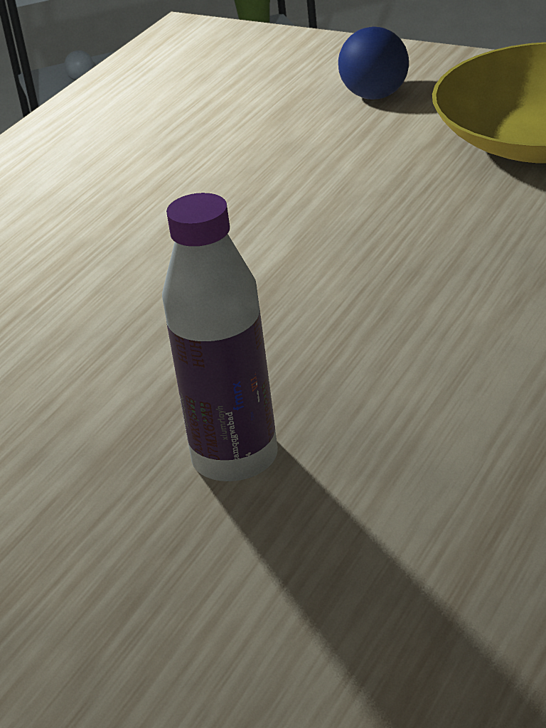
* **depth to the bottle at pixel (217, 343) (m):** 0.700
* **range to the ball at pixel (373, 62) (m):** 1.079
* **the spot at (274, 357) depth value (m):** 0.844
